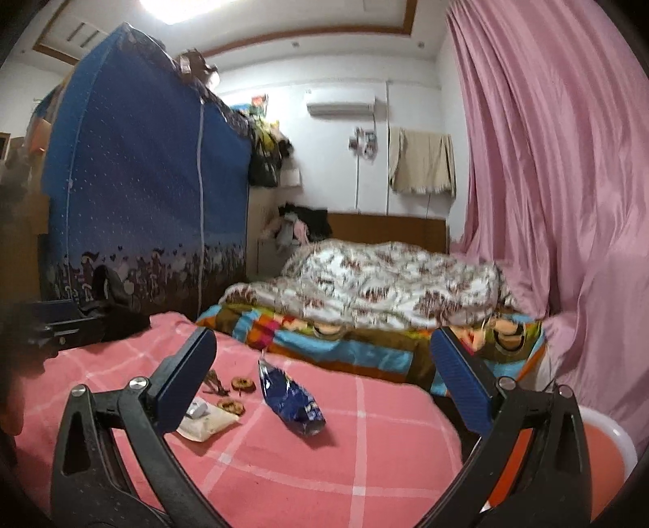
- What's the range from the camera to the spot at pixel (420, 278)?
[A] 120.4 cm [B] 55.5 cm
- [A] 120.4 cm
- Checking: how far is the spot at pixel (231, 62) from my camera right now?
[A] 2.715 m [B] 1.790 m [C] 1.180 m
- [A] 2.715 m
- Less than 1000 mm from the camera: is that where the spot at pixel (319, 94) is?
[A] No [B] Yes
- [A] No
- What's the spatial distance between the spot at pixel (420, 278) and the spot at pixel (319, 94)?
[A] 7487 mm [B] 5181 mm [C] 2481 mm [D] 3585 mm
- [C] 2481 mm
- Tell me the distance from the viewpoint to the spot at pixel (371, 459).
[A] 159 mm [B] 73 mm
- [A] 159 mm
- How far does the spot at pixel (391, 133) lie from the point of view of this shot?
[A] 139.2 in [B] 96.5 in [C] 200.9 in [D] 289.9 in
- [B] 96.5 in
